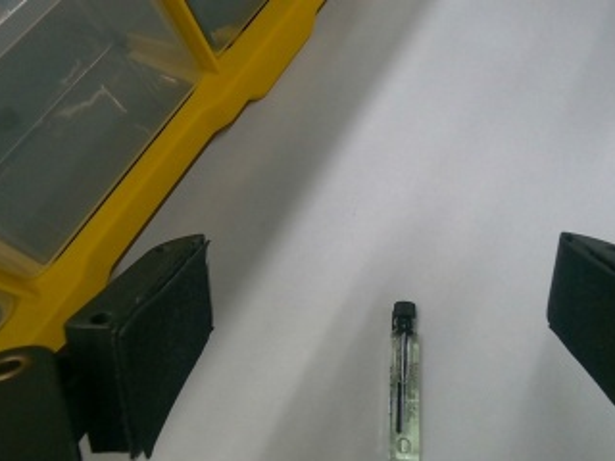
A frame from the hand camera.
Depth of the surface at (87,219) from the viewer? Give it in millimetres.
178

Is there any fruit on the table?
No, there isn't.

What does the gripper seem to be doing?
It seems to be moving in to pick up a small clear vial from the white surface.

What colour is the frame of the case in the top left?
The frame of the case is yellow.

